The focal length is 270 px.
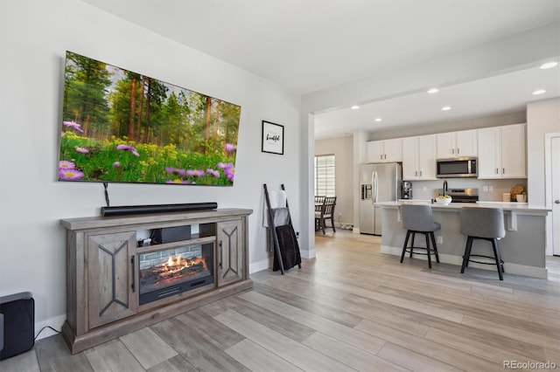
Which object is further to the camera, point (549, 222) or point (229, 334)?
point (549, 222)

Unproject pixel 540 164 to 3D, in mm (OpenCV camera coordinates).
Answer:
(4437, -365, 4582)

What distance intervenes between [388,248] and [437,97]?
265 centimetres

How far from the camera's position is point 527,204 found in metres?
4.02

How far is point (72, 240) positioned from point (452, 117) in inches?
263

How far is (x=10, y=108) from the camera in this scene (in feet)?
6.27

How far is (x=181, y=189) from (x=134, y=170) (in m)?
0.54

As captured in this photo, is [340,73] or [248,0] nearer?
[248,0]

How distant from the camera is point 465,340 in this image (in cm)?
199

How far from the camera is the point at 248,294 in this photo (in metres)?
2.88

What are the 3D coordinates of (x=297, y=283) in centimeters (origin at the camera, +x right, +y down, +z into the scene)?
(20, 117, 323)

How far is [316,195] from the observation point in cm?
836

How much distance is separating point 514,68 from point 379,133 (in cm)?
443

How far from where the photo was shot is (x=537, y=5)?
7.43 ft

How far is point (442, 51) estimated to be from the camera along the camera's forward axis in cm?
303

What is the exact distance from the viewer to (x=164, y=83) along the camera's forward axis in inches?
101

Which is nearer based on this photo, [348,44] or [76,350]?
[76,350]

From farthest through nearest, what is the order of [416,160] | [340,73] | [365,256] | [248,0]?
[416,160], [365,256], [340,73], [248,0]

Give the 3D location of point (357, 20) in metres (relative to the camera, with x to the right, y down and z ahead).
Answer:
(0.71, -1.52, 2.46)

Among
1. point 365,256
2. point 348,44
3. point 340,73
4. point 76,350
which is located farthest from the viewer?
point 365,256

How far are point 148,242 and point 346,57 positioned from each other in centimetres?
289

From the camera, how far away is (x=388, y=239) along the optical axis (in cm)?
468

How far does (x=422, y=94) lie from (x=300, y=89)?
6.41 ft
